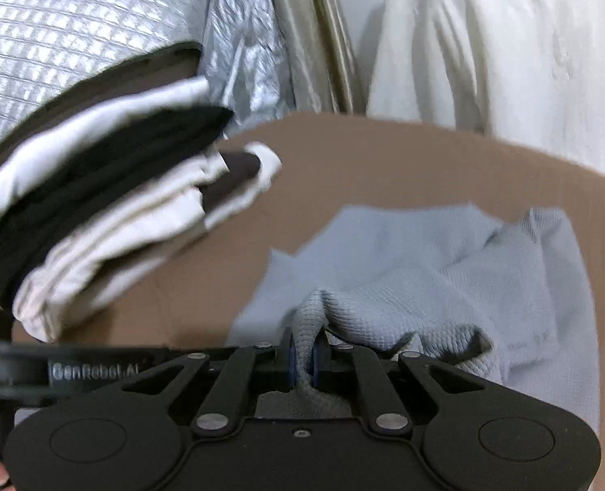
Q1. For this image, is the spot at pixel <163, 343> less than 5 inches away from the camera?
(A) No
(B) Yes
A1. A

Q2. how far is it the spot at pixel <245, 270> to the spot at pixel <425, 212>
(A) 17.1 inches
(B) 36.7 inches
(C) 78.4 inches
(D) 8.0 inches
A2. D

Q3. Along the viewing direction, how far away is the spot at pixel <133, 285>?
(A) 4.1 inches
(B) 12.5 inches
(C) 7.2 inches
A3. B

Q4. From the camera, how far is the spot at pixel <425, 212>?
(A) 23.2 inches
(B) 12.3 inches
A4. B

